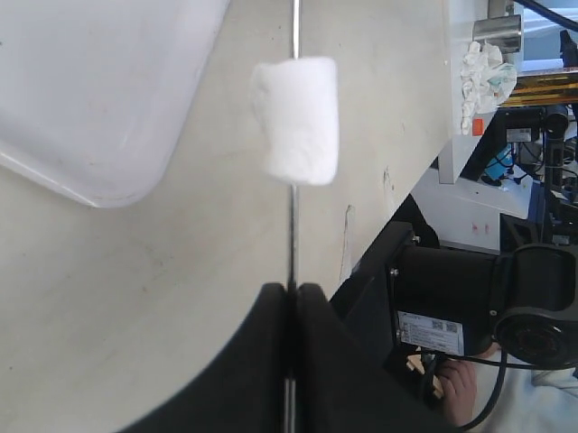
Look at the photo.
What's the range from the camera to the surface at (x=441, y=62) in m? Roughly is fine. 0.69 m from the camera.
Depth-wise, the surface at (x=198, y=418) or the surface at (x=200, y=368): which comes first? It's the surface at (x=198, y=418).
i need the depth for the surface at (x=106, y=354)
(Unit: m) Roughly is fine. I'd estimate 0.19 m.
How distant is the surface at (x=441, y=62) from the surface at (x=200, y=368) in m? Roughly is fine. Approximately 0.62 m.
